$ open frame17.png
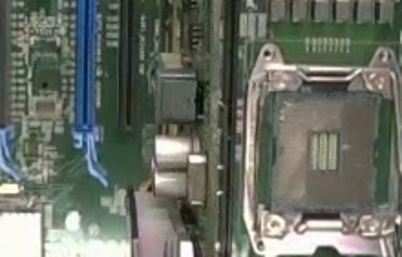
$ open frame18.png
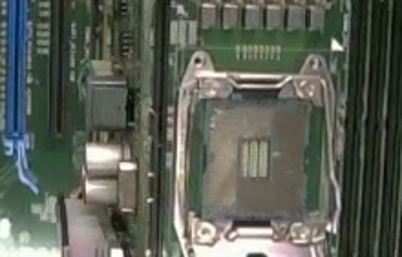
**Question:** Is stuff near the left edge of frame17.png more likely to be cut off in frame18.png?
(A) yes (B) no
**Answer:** (A) yes

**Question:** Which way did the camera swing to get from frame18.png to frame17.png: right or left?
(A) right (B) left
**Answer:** (B) left

